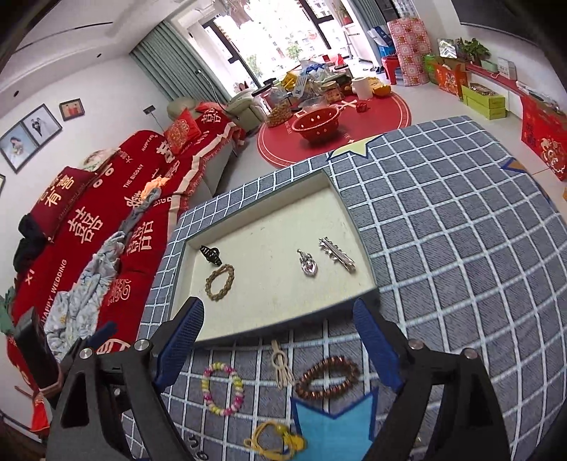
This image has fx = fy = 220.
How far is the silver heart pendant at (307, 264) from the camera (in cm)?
27.1
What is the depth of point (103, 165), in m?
1.28
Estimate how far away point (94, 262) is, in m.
0.84
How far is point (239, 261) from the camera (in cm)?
33.3
